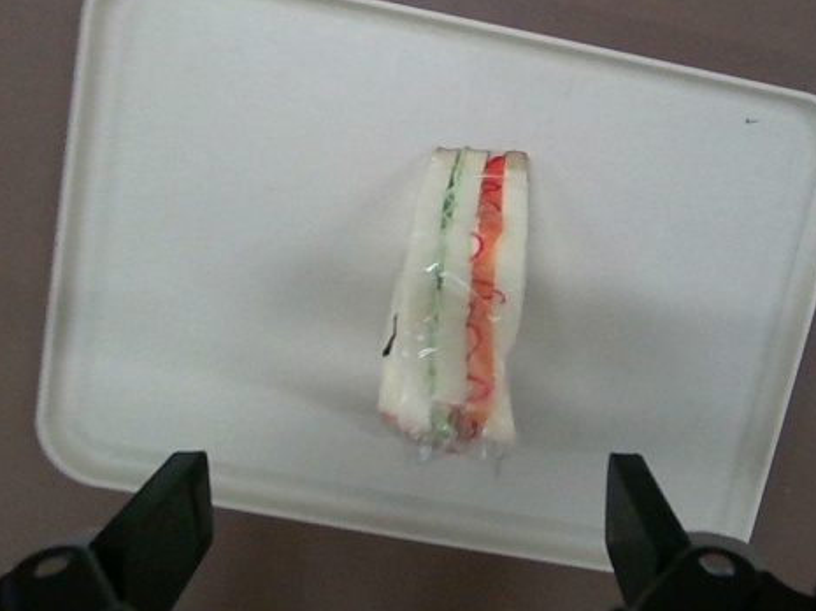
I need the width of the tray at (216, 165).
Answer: 26.6 cm
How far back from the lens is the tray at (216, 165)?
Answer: 32.9 cm
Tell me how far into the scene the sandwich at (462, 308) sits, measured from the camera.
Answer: 29.8 cm
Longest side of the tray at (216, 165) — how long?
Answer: 38.0 cm
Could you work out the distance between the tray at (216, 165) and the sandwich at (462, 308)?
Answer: 14.0 cm
